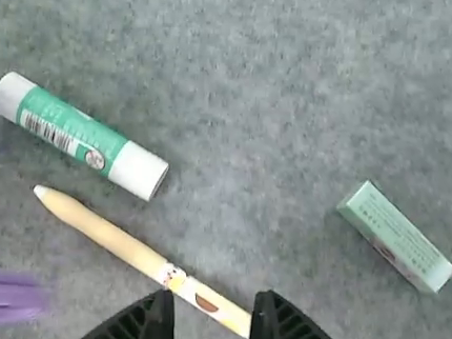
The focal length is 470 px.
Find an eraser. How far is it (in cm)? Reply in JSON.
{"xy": [392, 237], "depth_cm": 22.9}
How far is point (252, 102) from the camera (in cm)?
24.0
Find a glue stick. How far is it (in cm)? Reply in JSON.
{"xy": [77, 135], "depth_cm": 21.4}
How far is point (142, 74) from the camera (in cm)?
23.7
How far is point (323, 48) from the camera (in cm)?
24.6
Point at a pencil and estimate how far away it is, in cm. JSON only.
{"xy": [136, 255], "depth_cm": 22.2}
